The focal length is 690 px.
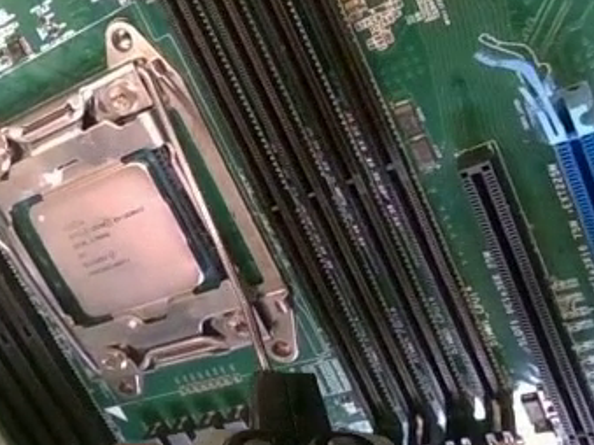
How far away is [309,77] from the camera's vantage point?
6.16 inches

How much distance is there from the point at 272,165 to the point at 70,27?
0.06 metres

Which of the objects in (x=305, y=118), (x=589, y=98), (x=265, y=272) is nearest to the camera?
(x=589, y=98)

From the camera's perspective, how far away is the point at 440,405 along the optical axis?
0.19 m

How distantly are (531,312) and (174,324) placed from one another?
9.3 cm

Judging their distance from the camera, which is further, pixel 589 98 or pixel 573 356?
pixel 573 356

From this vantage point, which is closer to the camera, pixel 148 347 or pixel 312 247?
pixel 312 247

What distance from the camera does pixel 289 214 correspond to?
0.17 m

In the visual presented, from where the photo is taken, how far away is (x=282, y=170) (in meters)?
0.17

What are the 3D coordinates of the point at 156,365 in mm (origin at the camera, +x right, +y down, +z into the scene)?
(-42, 42, 204)

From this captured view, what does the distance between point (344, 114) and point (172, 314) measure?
0.243 ft

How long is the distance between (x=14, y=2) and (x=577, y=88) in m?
0.14

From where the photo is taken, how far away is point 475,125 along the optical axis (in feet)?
0.52

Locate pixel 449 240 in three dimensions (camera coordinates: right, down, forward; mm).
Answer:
(36, 4, 172)

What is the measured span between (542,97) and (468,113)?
22mm

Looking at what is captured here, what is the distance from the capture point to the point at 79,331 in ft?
0.66

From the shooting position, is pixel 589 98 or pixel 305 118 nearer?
pixel 589 98

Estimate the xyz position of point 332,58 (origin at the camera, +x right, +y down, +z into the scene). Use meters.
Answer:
(0.008, -0.036, 0.154)

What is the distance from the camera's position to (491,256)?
171 mm

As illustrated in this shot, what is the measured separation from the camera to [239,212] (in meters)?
0.18

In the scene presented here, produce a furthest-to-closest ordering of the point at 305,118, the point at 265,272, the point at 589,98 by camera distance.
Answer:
the point at 265,272, the point at 305,118, the point at 589,98

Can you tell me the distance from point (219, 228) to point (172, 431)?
75 millimetres

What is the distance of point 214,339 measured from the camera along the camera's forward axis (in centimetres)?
19.3
